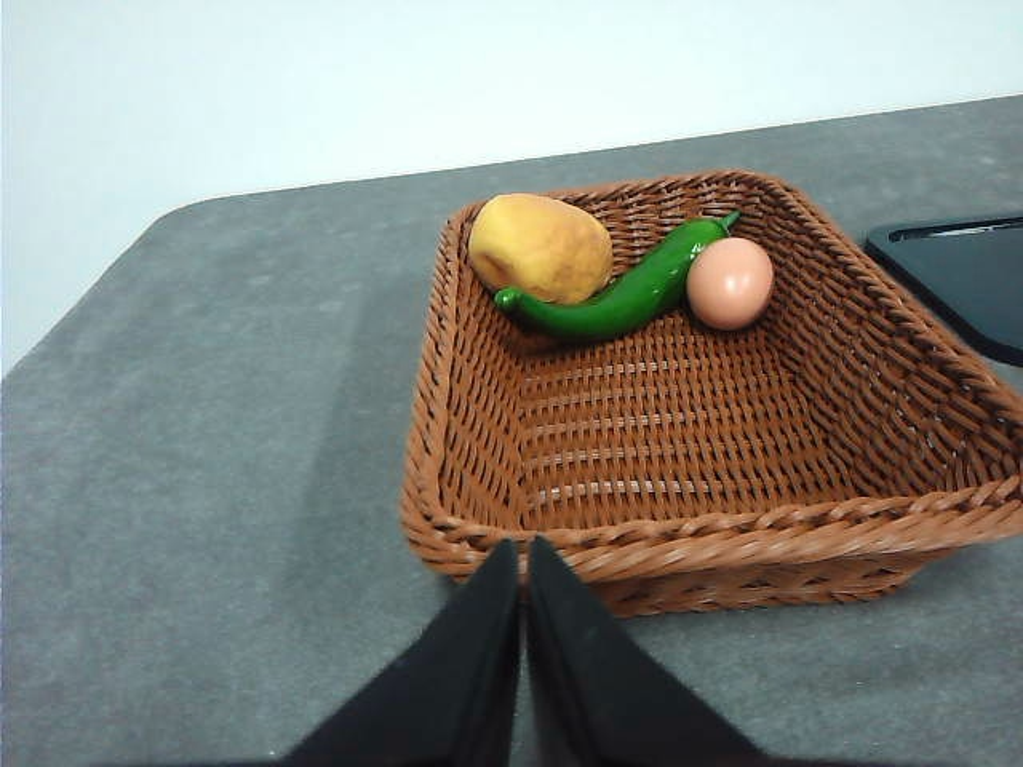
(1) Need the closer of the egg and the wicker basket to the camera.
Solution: the wicker basket
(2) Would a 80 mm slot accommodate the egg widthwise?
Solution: yes
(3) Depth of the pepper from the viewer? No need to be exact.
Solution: approximately 381 mm
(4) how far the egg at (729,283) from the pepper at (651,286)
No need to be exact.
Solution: approximately 42 mm
